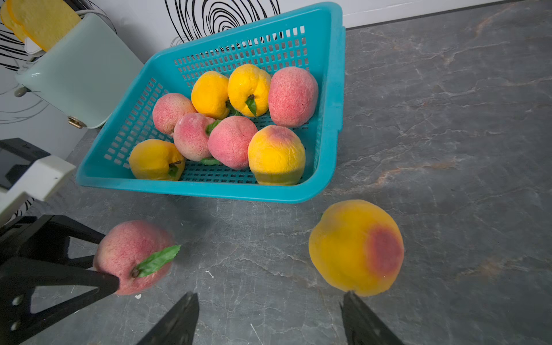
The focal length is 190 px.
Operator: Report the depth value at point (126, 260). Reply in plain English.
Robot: It's about 7.7 inches away.
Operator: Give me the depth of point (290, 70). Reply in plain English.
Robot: 10.4 inches or so.
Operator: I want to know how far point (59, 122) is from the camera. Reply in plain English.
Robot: It's roughly 22.1 inches from the lens.
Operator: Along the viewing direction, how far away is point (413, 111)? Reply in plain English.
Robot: Point (413, 111) sits about 10.3 inches away.
